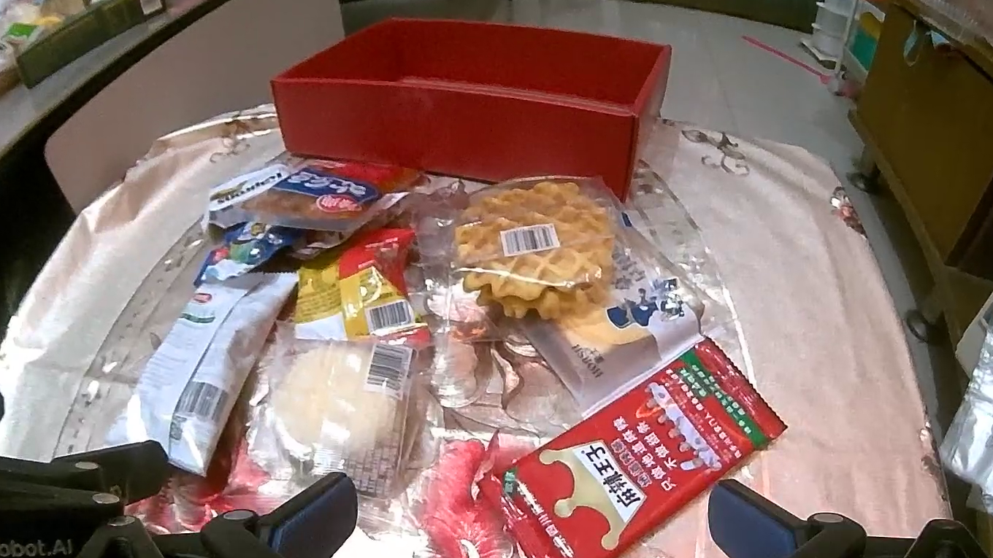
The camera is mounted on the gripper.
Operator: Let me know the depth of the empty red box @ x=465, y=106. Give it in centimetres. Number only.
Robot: 32
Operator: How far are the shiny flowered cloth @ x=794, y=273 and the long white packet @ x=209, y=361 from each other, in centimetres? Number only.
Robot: 34
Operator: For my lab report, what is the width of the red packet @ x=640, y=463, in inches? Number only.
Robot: 2
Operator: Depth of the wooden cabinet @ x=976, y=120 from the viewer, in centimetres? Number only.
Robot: 44
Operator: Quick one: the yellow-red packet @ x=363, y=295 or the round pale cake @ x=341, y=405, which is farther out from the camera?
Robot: yellow-red packet
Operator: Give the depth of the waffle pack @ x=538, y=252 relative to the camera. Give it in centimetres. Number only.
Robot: 25
